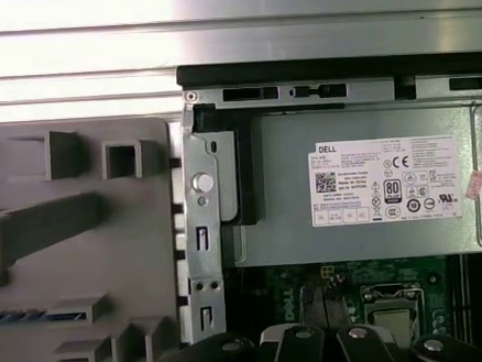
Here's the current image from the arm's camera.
**A person stands in front of the camera, facing it. Which of their hands, right or left, is farther from the power supply?
(a) right (b) left**
a

**Suppose the image is mirrored so that its left and right trade places. Is the power supply then on the right or left side?
(a) right (b) left**
b

